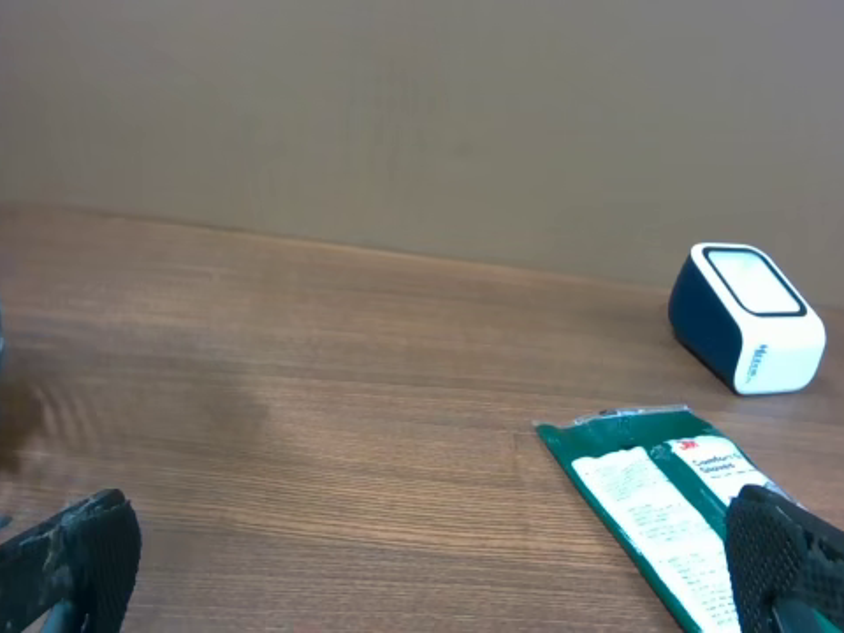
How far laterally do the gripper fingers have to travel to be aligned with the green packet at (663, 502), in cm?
right: 13.4 centimeters
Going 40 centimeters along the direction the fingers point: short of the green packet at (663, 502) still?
no
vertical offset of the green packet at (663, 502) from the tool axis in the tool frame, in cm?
down: 17.1 centimeters
